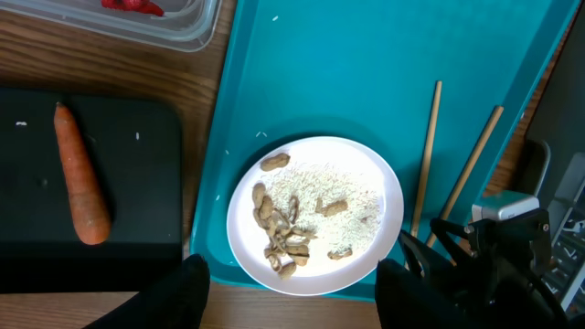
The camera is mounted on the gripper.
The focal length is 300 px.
Operator: Is pixel (431,54) nearer the camera than pixel (189,21), or is it the reverse?
Robot: pixel (189,21)
Operator: Out of pixel (518,181) and pixel (461,233), which is closer in?
Robot: pixel (461,233)
Operator: Using depth, how far is pixel (176,306) from pixel (491,28)?
Robot: 35.3 centimetres
Operator: I want to know how far pixel (176,306) is from the camera.
Robot: 7.1 centimetres
Operator: What is the distance between pixel (431,54) and pixel (461,233), measured point to point?
Robot: 18.1 centimetres
Operator: Give an estimate of the distance between pixel (189,21) and pixel (418,95).
Robot: 22.5 centimetres
Operator: What's the range from the camera to pixel (418,95)?
Robot: 30.0 centimetres
